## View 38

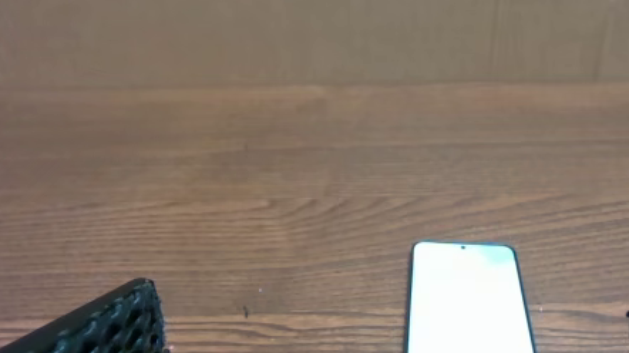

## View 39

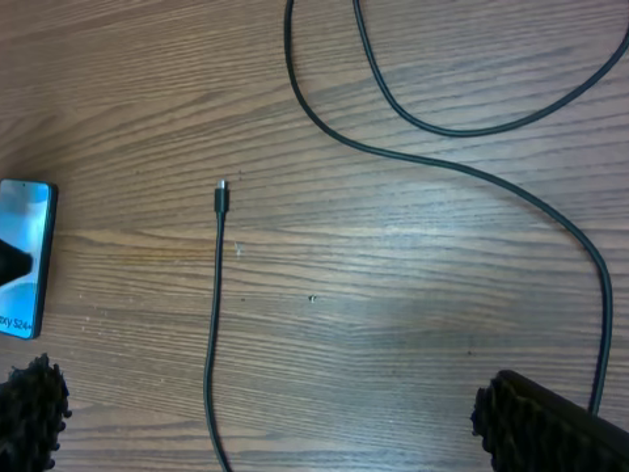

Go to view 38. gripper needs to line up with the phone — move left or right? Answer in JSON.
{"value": "right"}

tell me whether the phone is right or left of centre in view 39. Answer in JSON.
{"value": "left"}

